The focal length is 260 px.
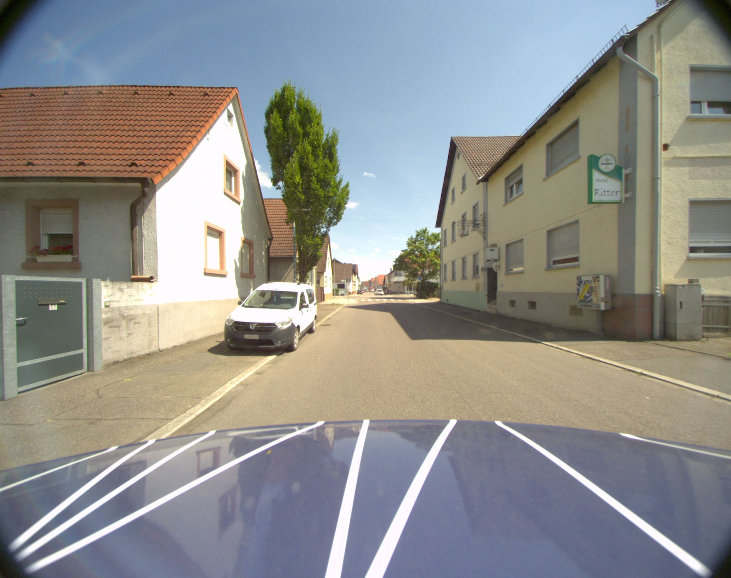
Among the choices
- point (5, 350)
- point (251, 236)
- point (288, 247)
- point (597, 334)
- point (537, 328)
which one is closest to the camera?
point (5, 350)

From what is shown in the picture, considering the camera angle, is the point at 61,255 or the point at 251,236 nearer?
the point at 61,255

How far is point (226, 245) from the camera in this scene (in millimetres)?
9113

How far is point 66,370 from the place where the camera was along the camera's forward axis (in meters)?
4.32

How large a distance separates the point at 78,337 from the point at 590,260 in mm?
12958

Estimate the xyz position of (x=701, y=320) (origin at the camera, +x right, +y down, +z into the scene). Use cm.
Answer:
(832, 70, 638)

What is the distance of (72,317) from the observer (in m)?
4.41

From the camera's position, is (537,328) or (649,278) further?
(537,328)

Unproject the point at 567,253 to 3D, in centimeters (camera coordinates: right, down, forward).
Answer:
(738, -141, 946)

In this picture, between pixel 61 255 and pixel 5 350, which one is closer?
pixel 5 350

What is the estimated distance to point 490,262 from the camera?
14018mm

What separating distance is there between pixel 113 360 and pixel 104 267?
242cm

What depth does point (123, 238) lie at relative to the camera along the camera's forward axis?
595cm

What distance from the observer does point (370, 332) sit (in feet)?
31.9

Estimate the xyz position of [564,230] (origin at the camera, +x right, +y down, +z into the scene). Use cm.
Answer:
(736, -228, 957)

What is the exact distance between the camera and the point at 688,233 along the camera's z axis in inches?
263

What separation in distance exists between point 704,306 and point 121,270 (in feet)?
47.8

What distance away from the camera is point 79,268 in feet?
19.5

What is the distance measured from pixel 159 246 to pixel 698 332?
13.4m

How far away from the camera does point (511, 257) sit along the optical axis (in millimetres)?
13291

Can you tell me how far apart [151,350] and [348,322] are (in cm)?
820

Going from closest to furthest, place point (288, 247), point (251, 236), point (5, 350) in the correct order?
point (5, 350) → point (251, 236) → point (288, 247)

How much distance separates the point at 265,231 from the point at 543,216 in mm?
12426
